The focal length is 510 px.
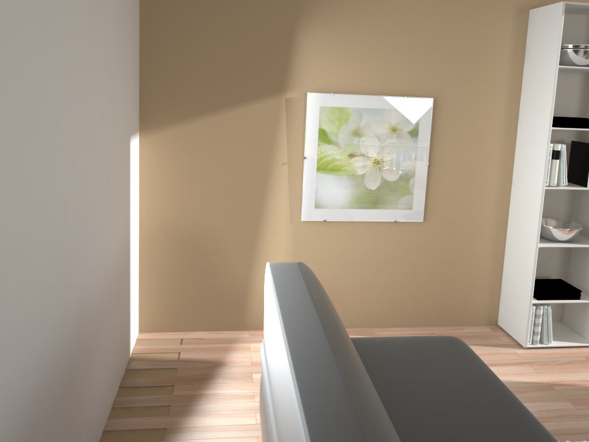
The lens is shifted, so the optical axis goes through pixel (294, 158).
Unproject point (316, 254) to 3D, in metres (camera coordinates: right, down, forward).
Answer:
(0.14, 0.62, 3.31)

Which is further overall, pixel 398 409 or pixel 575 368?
pixel 575 368

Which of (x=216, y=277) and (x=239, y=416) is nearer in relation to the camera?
(x=239, y=416)

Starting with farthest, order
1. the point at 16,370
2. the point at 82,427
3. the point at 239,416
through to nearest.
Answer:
the point at 239,416 → the point at 82,427 → the point at 16,370

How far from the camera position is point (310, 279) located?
2027mm

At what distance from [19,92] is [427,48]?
252 cm

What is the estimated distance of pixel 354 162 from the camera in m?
3.22

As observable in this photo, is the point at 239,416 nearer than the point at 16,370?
No

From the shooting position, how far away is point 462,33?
3.23 meters

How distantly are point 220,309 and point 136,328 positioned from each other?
0.53m

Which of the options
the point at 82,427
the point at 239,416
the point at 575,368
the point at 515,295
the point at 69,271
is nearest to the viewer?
the point at 69,271

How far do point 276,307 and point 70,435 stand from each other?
0.89m

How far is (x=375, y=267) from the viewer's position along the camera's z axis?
3372 millimetres

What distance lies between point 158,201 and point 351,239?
1.26m

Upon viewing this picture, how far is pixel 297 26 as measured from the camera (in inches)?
122

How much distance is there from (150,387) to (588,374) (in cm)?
249

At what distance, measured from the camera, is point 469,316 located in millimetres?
3513

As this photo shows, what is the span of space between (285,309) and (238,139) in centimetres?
160

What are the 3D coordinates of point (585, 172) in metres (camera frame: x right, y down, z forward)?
(1.83, 0.09, 3.18)

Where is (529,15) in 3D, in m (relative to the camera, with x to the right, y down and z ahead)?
(1.51, -0.92, 3.26)

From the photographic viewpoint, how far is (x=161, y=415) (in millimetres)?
2438

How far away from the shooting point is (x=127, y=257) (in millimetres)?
2802

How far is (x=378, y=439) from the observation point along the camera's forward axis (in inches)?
43.5
